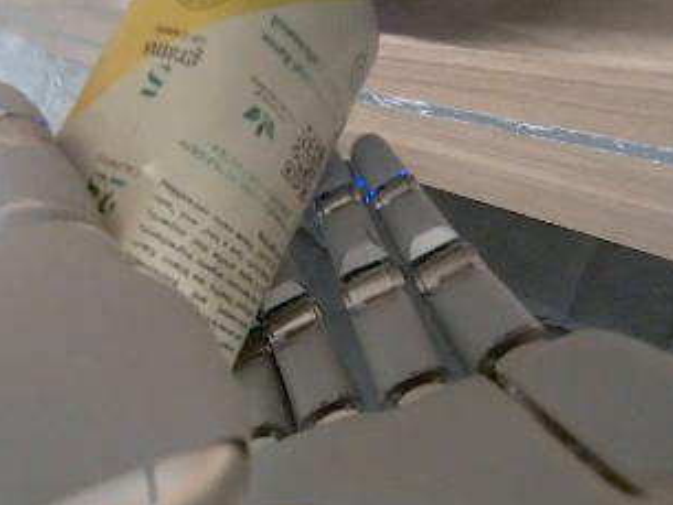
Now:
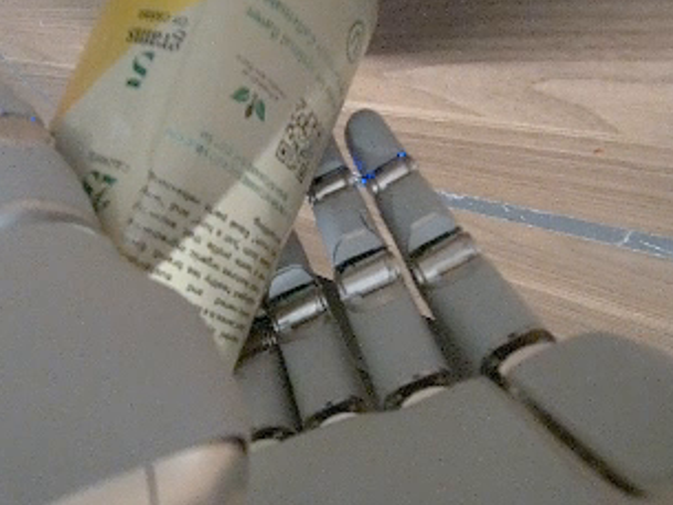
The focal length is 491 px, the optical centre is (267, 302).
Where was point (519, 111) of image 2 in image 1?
[648, 49]
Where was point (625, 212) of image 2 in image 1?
out of view
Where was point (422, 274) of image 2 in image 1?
on the gripper
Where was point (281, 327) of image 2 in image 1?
moved
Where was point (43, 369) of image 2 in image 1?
moved
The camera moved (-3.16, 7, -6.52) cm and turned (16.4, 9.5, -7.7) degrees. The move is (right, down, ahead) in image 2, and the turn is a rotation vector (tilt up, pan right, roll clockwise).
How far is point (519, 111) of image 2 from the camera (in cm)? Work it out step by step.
Match in image 1: (648, 49)
Lens distortion: small, but non-square pixels can throw off triangulation
Depth by eye ≈ 21.7 cm
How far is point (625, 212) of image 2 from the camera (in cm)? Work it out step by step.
Match in image 1: out of view, so can't triangulate
Depth by eye ≈ 23.9 cm
